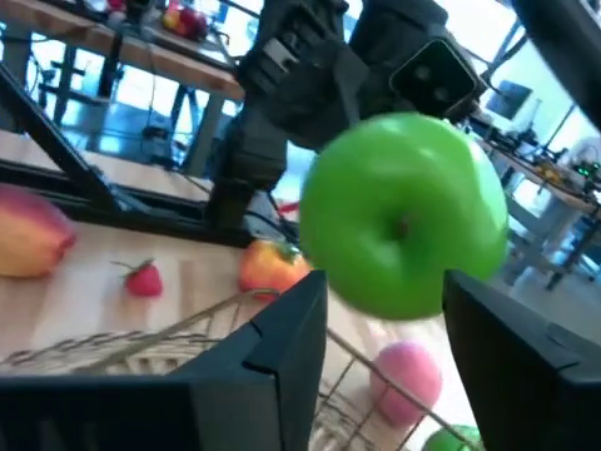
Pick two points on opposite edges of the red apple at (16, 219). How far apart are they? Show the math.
True size: about 7.7 cm
Edges: (16, 187), (16, 276)
Size in pixels = 276 - 187 = 89 px
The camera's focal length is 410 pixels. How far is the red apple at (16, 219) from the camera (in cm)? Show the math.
Distance = focal length * true size / size in pixels = 410 * 7.7 / 89 = 35.5 cm
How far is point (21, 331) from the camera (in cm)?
32.8
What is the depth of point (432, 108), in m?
0.261
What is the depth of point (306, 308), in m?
0.082
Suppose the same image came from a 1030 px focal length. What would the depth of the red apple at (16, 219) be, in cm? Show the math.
Distance = focal length * true size / size in pixels = 1030 * 7.7 / 89 = 89.1 cm
